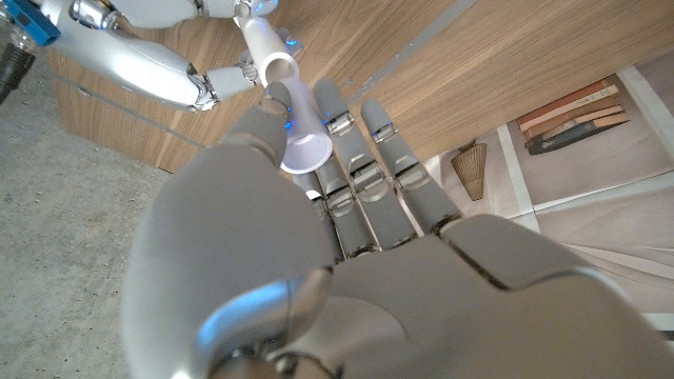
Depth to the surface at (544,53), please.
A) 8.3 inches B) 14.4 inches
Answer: B
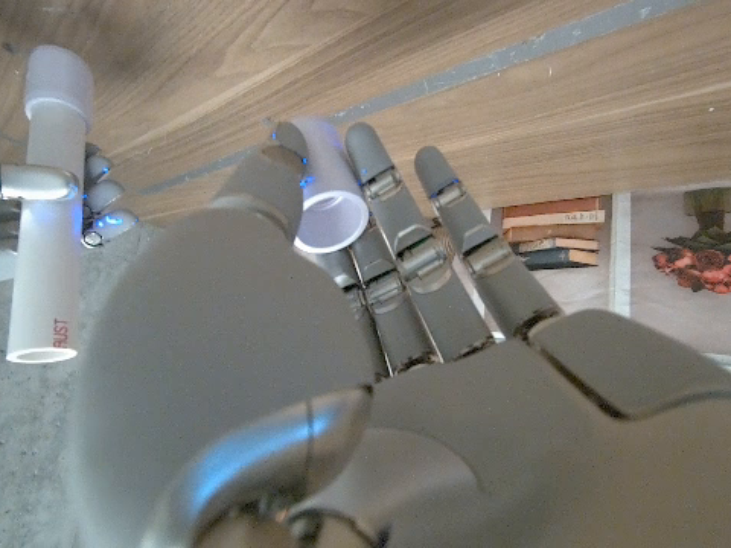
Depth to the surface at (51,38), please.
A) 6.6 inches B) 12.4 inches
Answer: B
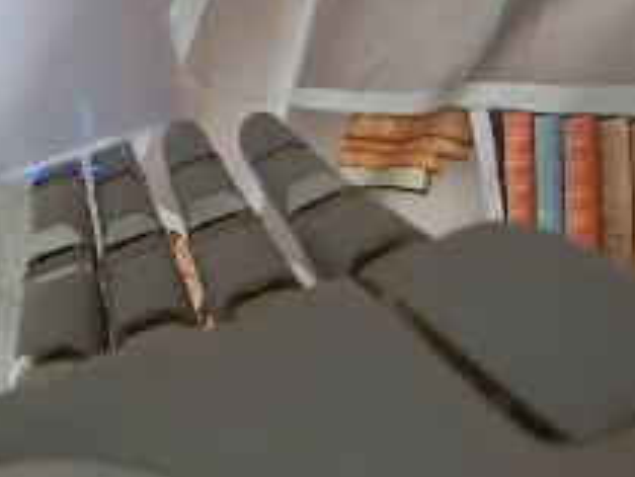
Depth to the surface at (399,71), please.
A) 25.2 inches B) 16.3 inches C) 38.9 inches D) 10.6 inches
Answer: A
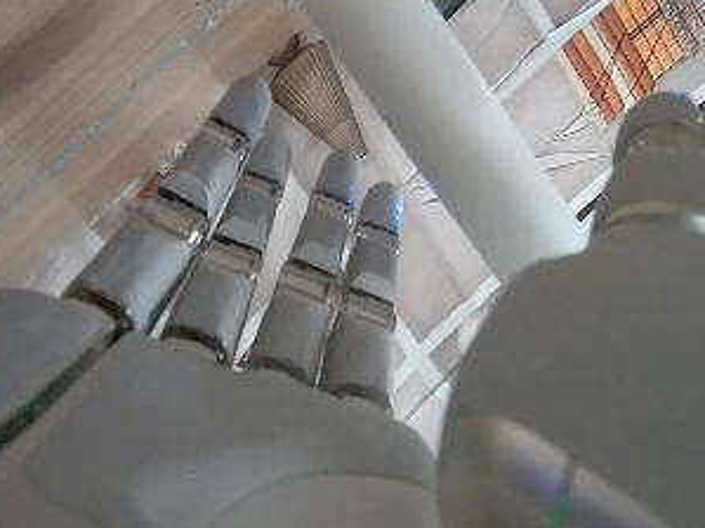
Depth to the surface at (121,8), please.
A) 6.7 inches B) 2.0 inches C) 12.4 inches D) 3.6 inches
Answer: A
